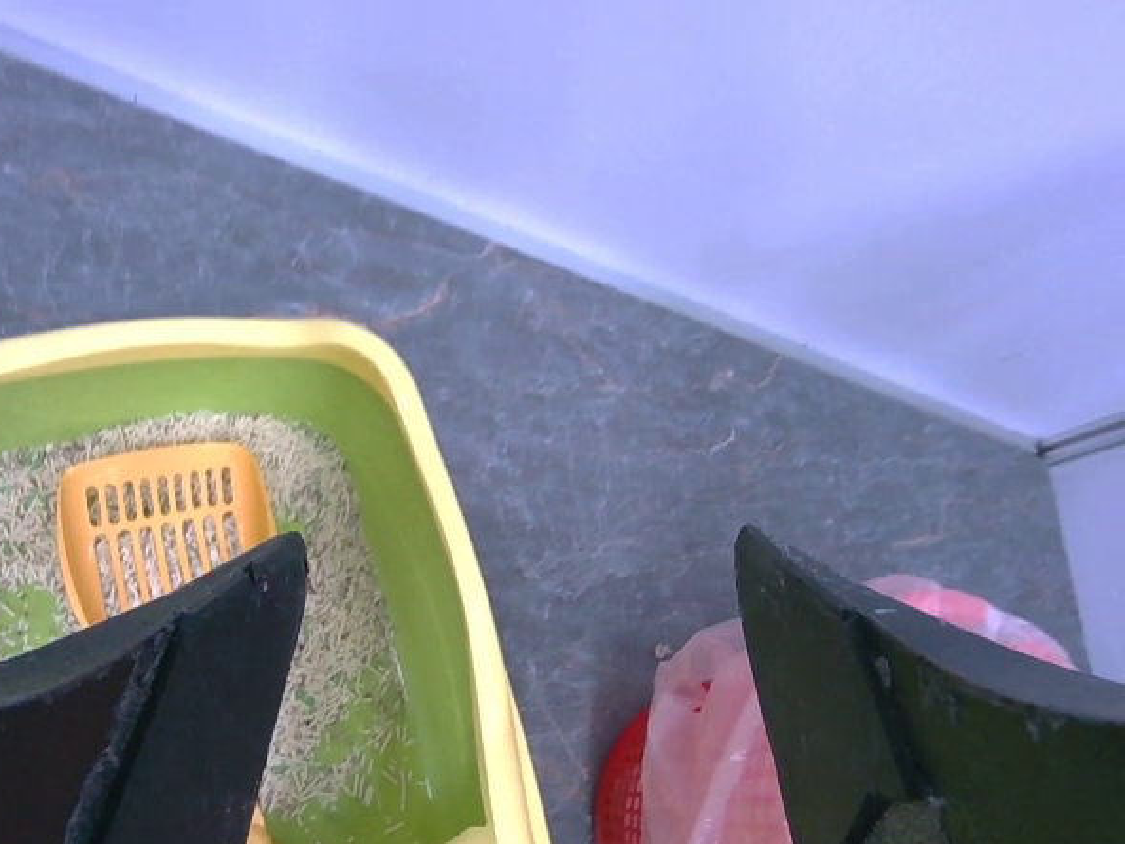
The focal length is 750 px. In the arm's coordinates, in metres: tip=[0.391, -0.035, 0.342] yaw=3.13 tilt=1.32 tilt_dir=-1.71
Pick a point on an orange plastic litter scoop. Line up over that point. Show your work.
Orange plastic litter scoop: at (148, 516)
Spot straight below the gripper: (275, 705)
Offset right in the picture ~ -0.082 m
Offset up in the picture ~ 0.096 m
Picture right, in the arm's axes = (cos(yaw), sin(yaw)) = (cos(3.13), sin(3.13)) = (-1.000, 0.012)
Picture up, in the arm's axes = (-sin(yaw), cos(yaw)) = (-0.012, -1.000)
Move = offset right * picture right + offset up * picture up = -0.082 * (-1.000, 0.012) + 0.096 * (-0.012, -1.000) = (0.081, -0.097) m
Target = tip + move = (0.391, -0.035) + (0.081, -0.097) = (0.472, -0.132) m
Length of the move = sqrt(0.081**2 + (-0.097)**2) = 0.126 m
Lined up before moving (within 0.02 m)? 0.126 >= 0.02, so no
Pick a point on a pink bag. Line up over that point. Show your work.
Pink bag: at (714, 835)
Spot straight below the gripper: (275, 705)
Offset right in the picture ~ 0.173 m
Offset up in the picture ~ -0.063 m
Picture right, in the arm's axes = (cos(yaw), sin(yaw)) = (cos(3.13), sin(3.13)) = (-1.000, 0.012)
Picture up, in the arm's axes = (-sin(yaw), cos(yaw)) = (-0.012, -1.000)
Move = offset right * picture right + offset up * picture up = 0.173 * (-1.000, 0.012) + (-0.063) * (-0.012, -1.000) = (-0.172, 0.065) m
Target = tip + move = (0.391, -0.035) + (-0.172, 0.065) = (0.219, 0.030) m
Length of the move = sqrt((-0.172)**2 + 0.065**2) = 0.184 m
Lined up before moving (within 0.02 m)? 0.184 >= 0.02, so no
